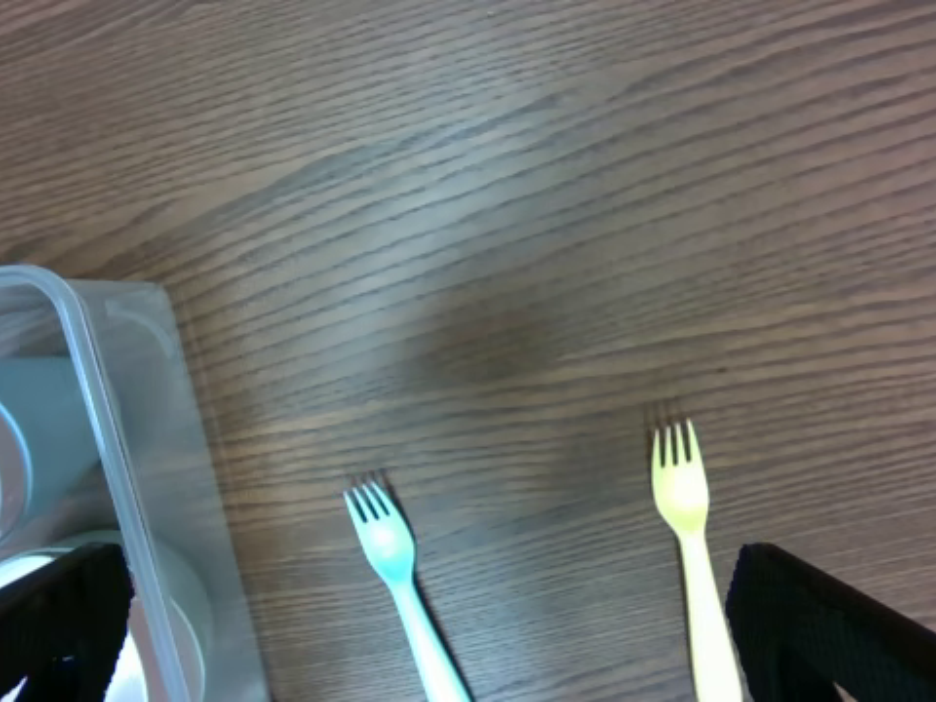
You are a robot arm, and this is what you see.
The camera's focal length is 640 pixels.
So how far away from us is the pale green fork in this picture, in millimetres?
302 millimeters
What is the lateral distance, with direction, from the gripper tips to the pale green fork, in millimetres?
123 millimeters to the right
